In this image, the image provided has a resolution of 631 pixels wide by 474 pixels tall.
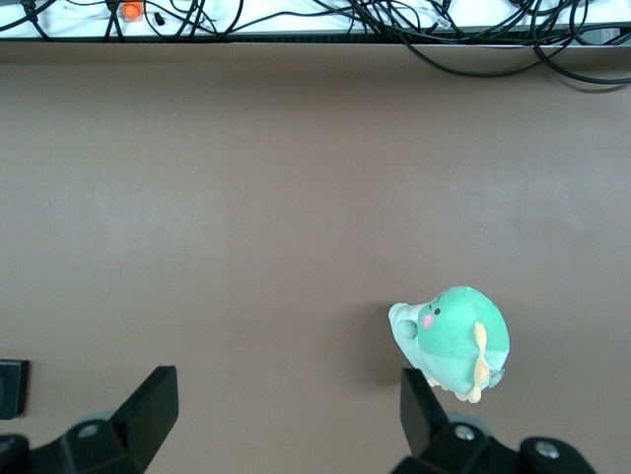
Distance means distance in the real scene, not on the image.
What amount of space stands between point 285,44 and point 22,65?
1.373 feet

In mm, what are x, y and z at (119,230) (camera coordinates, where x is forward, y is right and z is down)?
(593, -310, -12)

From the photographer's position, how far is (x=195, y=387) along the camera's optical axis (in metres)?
0.584

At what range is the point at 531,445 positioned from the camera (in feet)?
0.322

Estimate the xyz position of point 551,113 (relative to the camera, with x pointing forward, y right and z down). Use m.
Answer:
(0.621, 0.384, -0.206)

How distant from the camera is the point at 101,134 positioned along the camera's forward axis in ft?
1.965

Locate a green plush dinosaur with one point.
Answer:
(455,340)

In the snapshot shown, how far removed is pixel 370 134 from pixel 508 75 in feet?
0.823

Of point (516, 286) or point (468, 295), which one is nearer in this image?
point (468, 295)

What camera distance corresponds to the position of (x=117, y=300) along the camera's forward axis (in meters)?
0.588

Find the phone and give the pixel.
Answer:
[13, 389]

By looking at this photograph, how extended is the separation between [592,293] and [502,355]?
0.979 feet

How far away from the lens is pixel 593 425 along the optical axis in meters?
0.595

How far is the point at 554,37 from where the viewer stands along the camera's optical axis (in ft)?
1.982

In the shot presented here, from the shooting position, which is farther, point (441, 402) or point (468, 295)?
point (441, 402)

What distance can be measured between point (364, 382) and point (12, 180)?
0.634 m

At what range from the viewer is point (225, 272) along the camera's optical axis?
0.595m

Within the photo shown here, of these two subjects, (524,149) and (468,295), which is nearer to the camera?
(468,295)

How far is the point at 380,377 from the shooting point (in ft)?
1.941
